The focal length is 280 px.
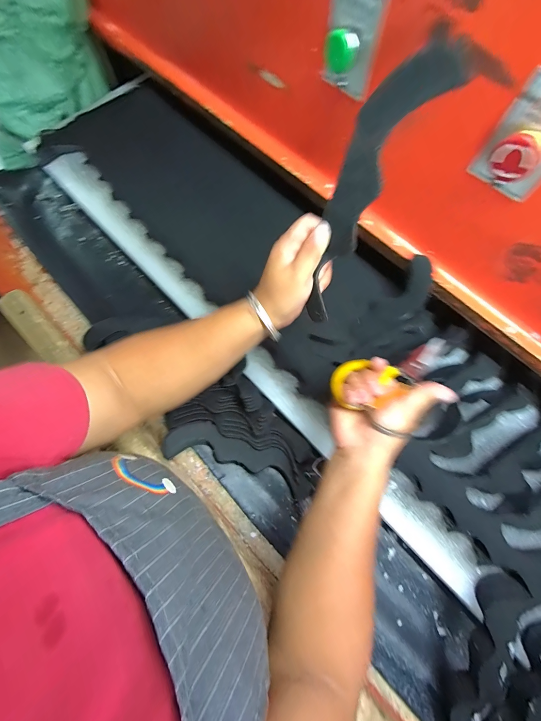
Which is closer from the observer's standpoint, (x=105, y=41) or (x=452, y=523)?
(x=452, y=523)

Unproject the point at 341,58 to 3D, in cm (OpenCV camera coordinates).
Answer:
(7.7, -32.6, 30.8)

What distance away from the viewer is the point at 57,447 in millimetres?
234

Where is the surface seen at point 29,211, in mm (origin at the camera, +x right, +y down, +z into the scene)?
(-490, -304, 578)

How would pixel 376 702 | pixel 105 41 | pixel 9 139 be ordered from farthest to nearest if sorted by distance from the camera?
pixel 9 139 → pixel 105 41 → pixel 376 702

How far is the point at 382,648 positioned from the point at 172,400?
1.386 feet

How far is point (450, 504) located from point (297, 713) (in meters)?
0.298

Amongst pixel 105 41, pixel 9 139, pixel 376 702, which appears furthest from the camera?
pixel 9 139

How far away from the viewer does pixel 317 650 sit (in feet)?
0.775

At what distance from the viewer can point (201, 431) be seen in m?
0.438

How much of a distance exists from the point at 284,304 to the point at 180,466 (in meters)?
0.304

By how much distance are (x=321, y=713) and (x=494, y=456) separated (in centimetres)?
36.9

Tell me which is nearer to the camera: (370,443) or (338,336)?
(370,443)

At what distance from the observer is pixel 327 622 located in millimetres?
248

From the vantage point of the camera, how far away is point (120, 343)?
0.321m

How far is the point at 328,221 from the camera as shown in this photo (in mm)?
284

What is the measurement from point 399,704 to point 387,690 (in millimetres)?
19

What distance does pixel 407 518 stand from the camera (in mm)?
406

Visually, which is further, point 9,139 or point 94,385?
point 9,139

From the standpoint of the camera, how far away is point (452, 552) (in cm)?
39.5

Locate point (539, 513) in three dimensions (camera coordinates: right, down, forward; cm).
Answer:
(36.1, 20.6, 38.2)

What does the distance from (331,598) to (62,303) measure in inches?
24.01

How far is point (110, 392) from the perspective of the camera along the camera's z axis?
0.958ft
